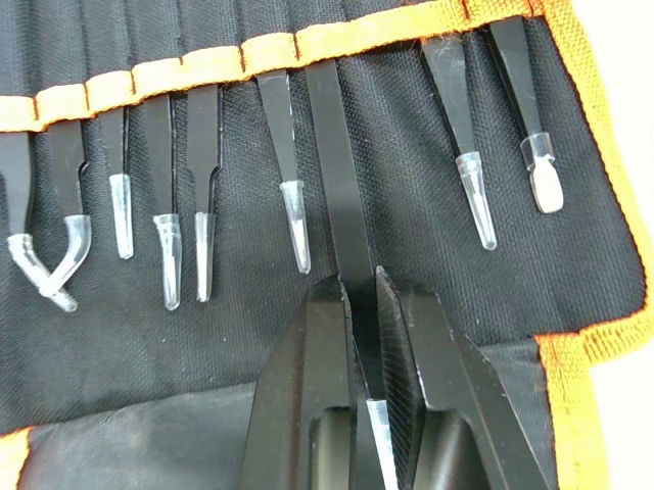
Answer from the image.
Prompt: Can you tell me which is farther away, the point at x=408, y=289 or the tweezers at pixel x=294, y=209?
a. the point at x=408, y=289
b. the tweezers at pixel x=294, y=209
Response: b. the tweezers at pixel x=294, y=209

